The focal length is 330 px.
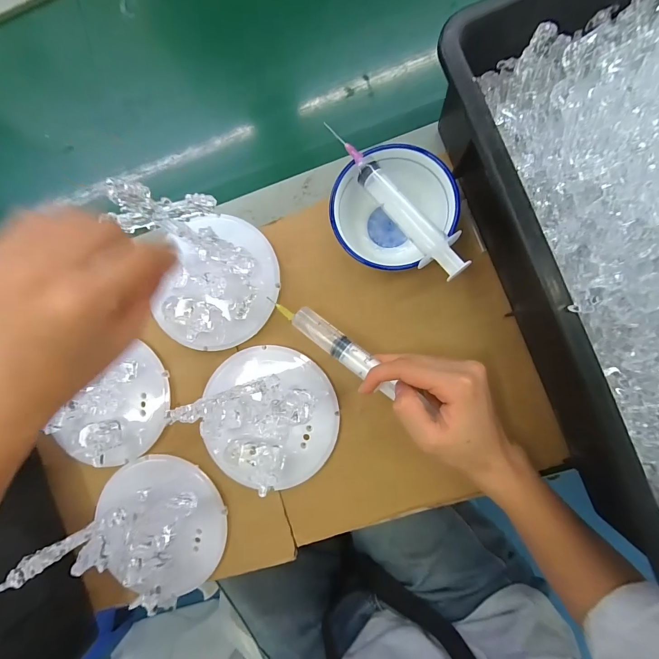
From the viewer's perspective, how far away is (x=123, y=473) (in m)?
0.33

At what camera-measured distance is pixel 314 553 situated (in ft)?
1.38

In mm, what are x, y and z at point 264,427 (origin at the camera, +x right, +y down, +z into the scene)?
(-61, 92, 311)

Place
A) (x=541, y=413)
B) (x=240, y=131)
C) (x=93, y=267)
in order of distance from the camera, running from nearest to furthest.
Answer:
(x=93, y=267) < (x=541, y=413) < (x=240, y=131)

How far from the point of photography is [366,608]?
1.296 ft

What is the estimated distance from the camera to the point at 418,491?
309 millimetres

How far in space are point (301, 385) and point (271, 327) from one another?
0.06 metres

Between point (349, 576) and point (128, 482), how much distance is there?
317 mm

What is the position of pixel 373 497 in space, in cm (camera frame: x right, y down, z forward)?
(4.1, 15.7, 31.1)

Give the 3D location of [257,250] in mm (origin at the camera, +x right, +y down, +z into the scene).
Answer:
(-69, -75, 318)

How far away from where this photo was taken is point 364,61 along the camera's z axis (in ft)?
2.85

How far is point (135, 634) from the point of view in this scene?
3.639ft

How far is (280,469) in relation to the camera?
30.8 centimetres

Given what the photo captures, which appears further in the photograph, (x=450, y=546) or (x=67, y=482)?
(x=450, y=546)

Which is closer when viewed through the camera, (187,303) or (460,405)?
(460,405)

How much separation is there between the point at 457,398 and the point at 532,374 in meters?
0.11

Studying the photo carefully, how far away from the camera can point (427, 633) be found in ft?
1.17

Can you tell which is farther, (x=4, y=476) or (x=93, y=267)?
(x=4, y=476)

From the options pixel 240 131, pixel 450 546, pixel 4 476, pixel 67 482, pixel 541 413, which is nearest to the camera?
pixel 4 476

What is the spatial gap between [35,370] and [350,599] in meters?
0.43

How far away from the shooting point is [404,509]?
309 millimetres

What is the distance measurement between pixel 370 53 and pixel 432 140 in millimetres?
762

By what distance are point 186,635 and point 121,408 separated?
3.463ft
